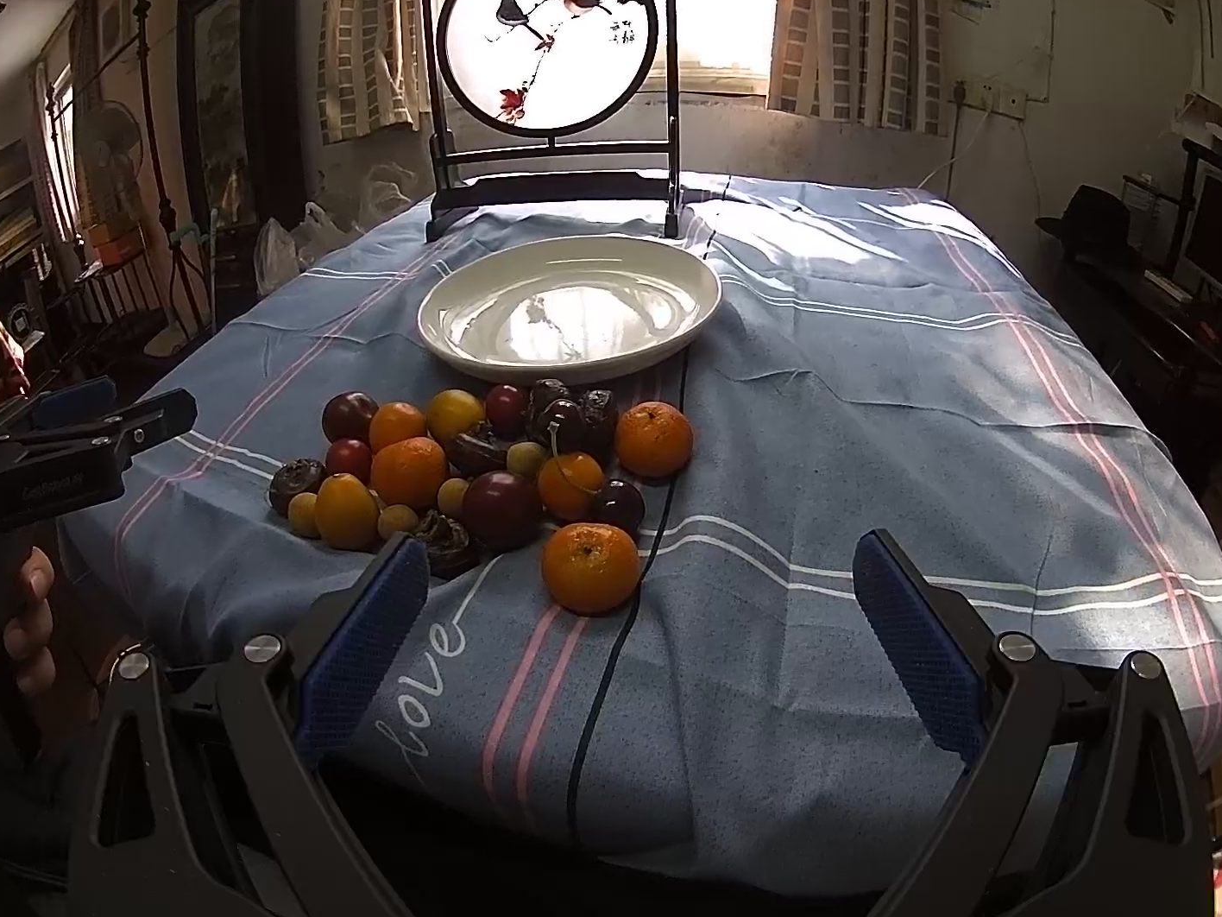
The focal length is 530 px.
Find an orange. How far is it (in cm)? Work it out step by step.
Position in the image: (588, 564)
Endpoints: (541, 569), (639, 569)
Apparent size = 639 - 541 = 98 px
Physical size ≈ 4.3 cm
Distance from the camera = focal length * physical size / apparent size = 530 * 4.3 / 98 = 23.3 cm
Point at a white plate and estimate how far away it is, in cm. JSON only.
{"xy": [579, 307], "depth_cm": 46.6}
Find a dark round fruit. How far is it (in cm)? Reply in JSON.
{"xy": [502, 509], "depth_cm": 24.4}
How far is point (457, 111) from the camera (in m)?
1.347
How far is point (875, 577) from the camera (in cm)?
10.0
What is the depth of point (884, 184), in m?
1.229
